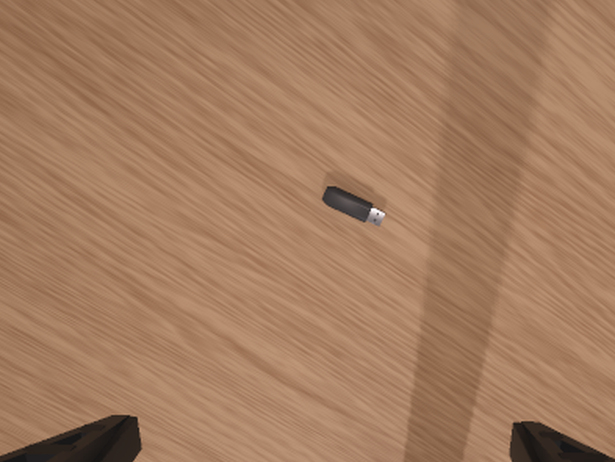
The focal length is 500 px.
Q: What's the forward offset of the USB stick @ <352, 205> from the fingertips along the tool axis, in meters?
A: 0.29 m in the pointing direction.
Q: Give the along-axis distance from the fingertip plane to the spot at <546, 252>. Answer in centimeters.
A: The spot at <546, 252>: 30 cm.
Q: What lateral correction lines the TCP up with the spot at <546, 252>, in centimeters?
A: Roughly 16 cm right for the spot at <546, 252>.
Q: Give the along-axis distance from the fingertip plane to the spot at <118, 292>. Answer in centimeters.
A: It's 31 cm.
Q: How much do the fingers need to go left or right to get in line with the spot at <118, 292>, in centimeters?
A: 21 cm left or so.
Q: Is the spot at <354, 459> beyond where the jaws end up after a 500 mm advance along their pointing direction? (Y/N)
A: N
